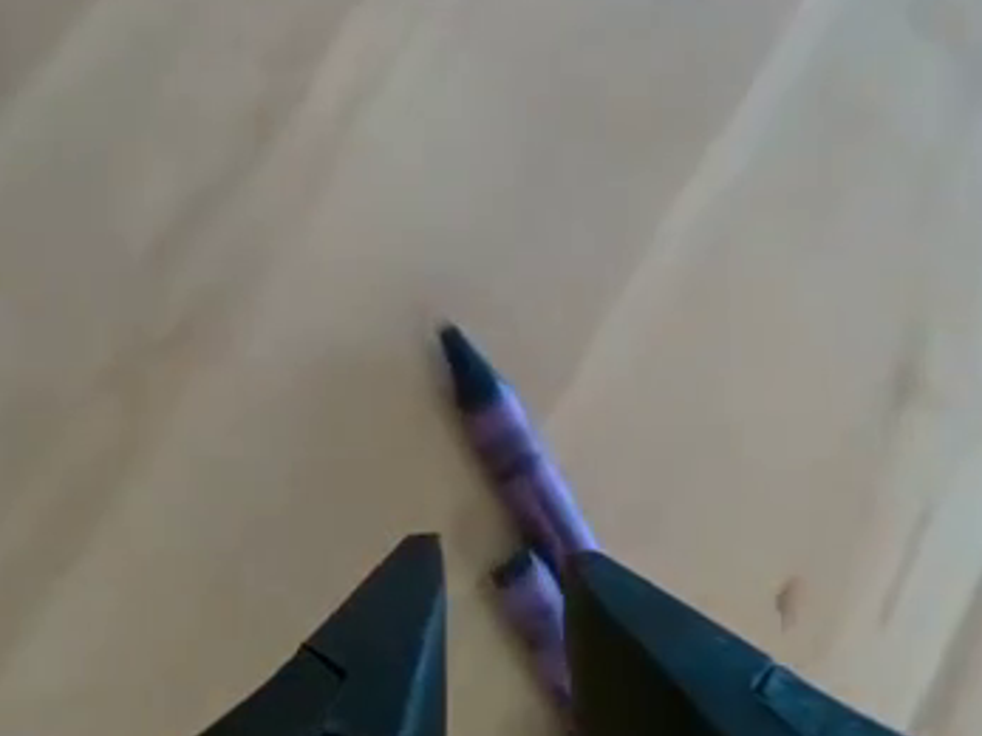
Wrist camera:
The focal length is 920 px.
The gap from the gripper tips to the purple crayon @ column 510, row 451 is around 4 centimetres.
